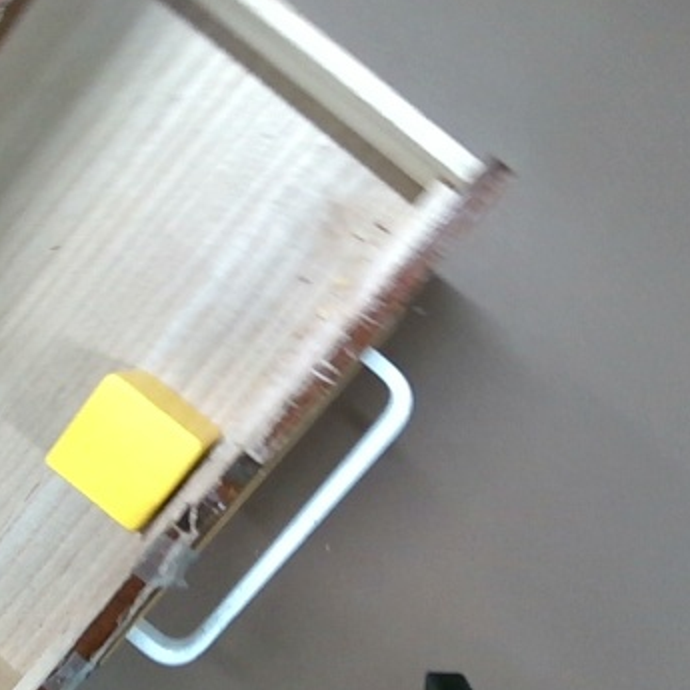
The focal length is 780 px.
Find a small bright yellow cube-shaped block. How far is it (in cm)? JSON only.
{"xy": [133, 445], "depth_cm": 31.6}
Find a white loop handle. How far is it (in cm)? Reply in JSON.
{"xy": [173, 651], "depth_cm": 33.6}
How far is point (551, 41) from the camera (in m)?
0.436
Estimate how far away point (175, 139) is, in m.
0.353
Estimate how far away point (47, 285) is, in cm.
36.6
